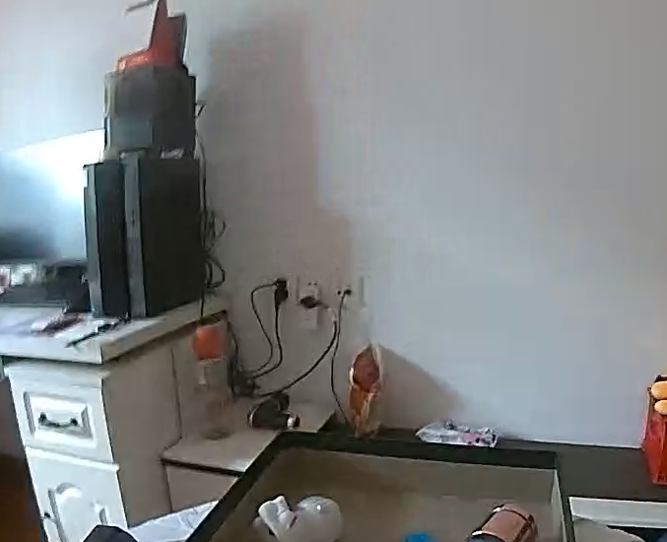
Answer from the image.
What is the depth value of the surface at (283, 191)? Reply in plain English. Looking through the camera, the surface at (283, 191) is about 1.55m away.
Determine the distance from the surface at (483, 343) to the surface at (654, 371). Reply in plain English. Between the surface at (483, 343) and the surface at (654, 371), the distance is 0.43m.
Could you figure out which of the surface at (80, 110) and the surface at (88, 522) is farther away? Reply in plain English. Ranking the surface at (80, 110) and the surface at (88, 522) by depth, the farther comes out as the surface at (80, 110).
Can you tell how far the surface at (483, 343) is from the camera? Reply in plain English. In camera coordinates, the surface at (483, 343) has a depth of 1.43m.
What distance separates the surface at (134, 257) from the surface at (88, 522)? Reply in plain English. The 3D distance between the surface at (134, 257) and the surface at (88, 522) comes to 0.61m.
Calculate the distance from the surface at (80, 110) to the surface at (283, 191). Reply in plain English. A straight line from the surface at (80, 110) to the surface at (283, 191) would be 0.76m long.
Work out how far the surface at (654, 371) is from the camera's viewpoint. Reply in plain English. The surface at (654, 371) is at a depth of 1.30m.
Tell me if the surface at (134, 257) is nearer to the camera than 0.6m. No.
